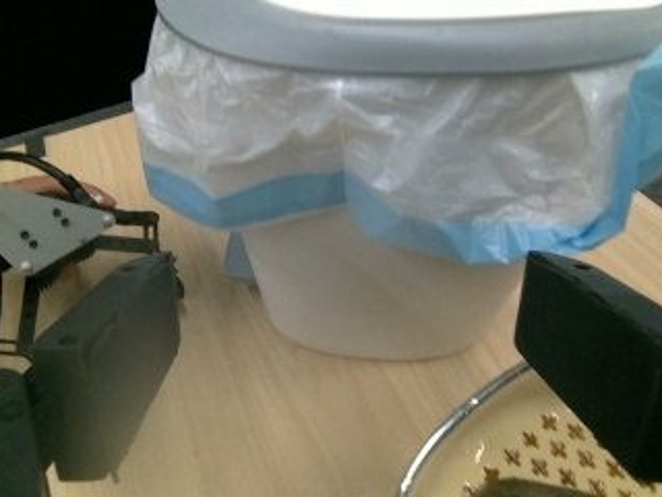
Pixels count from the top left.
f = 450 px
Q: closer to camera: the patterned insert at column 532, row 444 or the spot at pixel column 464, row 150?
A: the spot at pixel column 464, row 150
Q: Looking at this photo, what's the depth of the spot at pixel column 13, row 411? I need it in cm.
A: 5.4 centimetres
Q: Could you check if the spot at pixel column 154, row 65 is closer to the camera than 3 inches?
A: no
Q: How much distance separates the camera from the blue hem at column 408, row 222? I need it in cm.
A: 16.1 centimetres
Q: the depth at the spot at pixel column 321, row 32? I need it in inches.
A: 5.4 inches
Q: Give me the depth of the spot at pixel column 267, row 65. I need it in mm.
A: 142 millimetres
